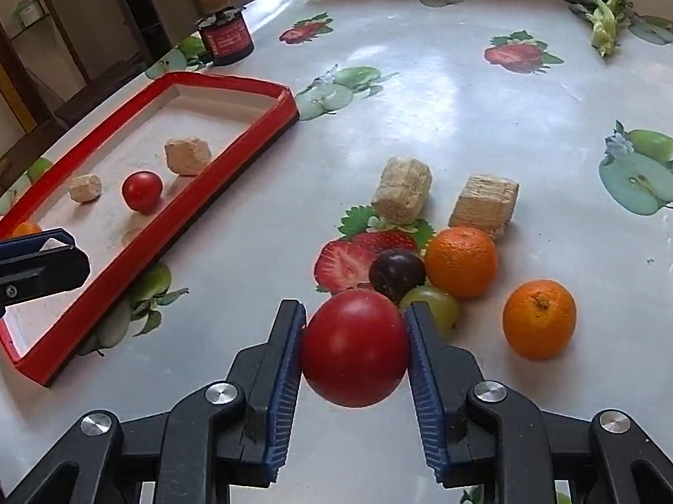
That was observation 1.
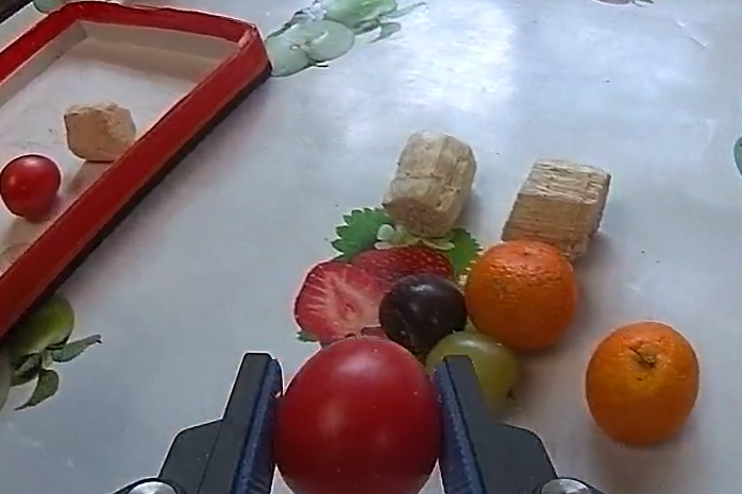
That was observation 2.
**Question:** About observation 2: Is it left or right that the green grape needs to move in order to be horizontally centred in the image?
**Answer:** left

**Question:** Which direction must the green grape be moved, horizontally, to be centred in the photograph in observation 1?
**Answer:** left

